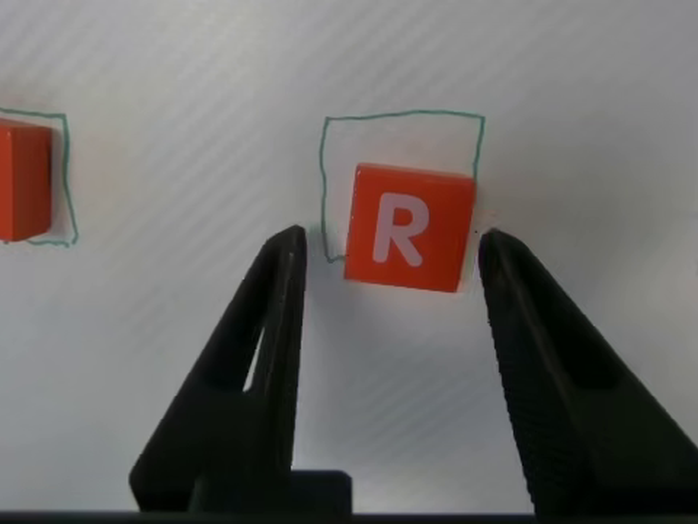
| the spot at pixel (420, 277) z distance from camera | 11.9 centimeters |
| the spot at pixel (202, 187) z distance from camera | 12.9 centimeters |
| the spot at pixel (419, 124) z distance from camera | 12.4 centimeters |
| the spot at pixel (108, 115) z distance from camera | 12.5 centimeters |
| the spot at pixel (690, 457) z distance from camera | 6.7 centimeters |
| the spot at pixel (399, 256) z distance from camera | 11.8 centimeters |
